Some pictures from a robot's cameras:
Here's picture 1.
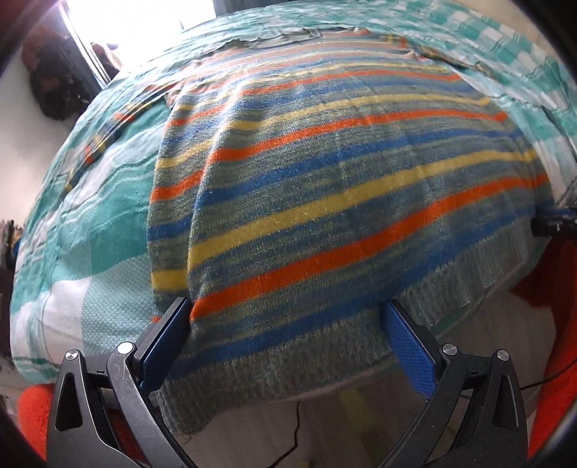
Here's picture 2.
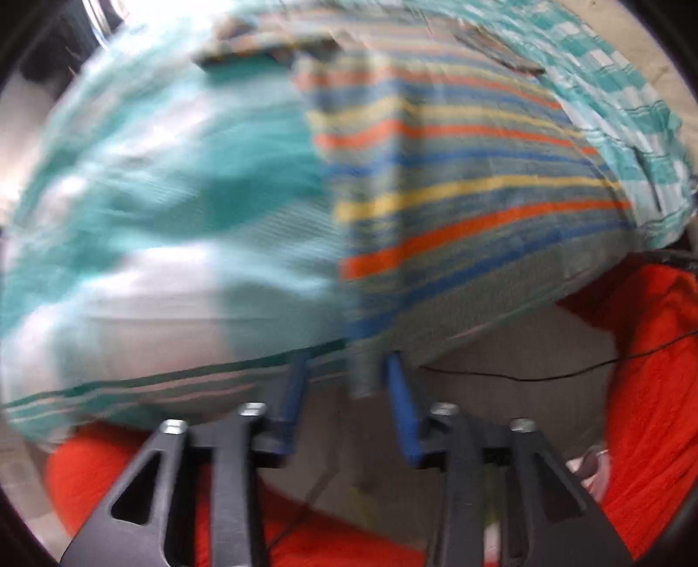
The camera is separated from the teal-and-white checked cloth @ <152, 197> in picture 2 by 0.15 m.
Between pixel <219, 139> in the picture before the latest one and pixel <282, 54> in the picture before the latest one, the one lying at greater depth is pixel <282, 54> in the picture before the latest one.
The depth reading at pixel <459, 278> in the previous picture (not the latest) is 0.09 m.
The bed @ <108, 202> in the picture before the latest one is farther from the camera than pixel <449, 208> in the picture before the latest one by 0.04 m.
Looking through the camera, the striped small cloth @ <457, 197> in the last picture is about 0.15 m away.
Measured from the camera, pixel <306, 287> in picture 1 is 0.10 m away.
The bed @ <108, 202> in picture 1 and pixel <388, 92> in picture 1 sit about 0.26 m from each other.
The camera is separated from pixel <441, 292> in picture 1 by 0.09 m.
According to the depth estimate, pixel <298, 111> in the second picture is 0.17 m from the camera.
